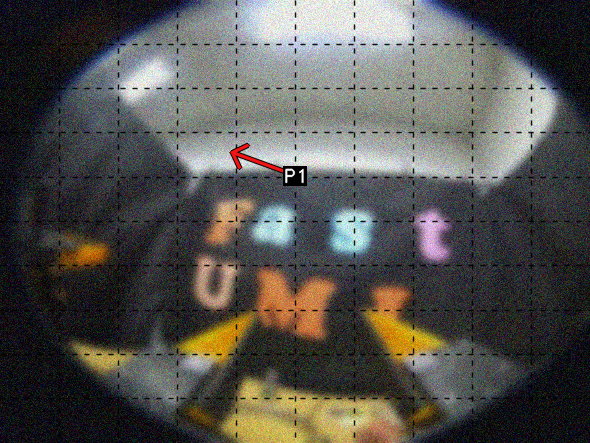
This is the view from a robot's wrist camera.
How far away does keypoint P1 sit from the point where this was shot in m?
Somewhere near 2.36 meters.
